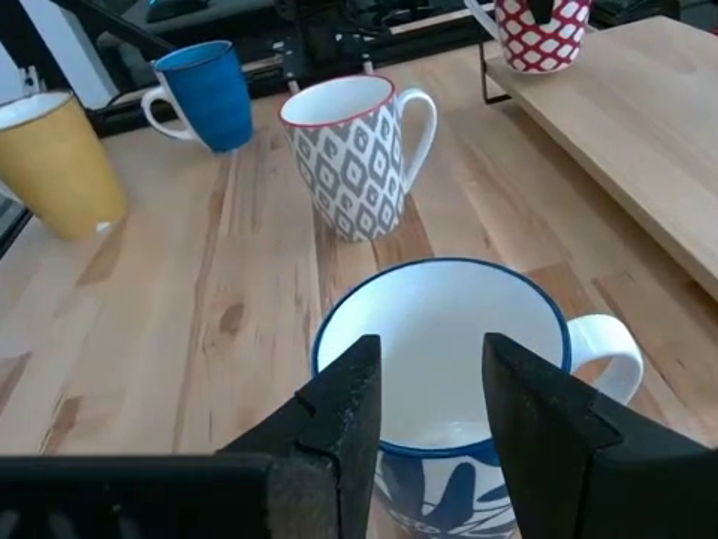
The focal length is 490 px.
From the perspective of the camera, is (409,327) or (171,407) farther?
(171,407)

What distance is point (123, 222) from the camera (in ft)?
1.641

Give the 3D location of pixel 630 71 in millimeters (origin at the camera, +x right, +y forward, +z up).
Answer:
(239, 412, 175)

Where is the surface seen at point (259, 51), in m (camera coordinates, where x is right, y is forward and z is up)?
(-0.187, 0.931, 0.412)

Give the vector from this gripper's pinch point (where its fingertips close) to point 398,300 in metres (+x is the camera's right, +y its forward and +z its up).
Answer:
(-0.002, 0.082, 0.007)

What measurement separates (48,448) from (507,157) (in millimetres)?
406

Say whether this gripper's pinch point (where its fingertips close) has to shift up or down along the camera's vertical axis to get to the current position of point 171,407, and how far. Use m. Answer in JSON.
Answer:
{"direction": "down", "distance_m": 0.066}

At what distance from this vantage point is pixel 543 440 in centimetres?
7.2

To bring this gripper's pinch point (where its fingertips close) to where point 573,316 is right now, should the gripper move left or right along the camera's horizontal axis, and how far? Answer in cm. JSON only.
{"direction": "right", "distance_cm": 11.2}

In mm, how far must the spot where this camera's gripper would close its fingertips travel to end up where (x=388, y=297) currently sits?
81

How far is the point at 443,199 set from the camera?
0.407 meters

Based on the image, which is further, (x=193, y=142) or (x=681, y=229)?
(x=193, y=142)

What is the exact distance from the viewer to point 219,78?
0.524 meters

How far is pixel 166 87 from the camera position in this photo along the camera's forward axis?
1.731ft

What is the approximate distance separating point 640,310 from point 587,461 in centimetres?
25.7

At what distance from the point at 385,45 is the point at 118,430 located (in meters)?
0.598

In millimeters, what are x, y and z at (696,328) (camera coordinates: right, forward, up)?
(188, 258, -33)

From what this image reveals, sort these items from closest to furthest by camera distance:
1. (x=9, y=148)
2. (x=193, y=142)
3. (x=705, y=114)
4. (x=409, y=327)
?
(x=409, y=327)
(x=705, y=114)
(x=9, y=148)
(x=193, y=142)

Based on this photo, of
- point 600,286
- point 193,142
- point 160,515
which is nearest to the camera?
point 160,515

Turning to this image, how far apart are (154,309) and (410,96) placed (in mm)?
251

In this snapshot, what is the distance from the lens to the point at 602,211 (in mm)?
350

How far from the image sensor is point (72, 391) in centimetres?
33.5

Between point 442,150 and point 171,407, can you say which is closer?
point 171,407

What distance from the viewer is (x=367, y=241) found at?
38.7cm

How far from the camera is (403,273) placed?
190 mm

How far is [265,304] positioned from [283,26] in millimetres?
745

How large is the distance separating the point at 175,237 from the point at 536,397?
0.431 meters
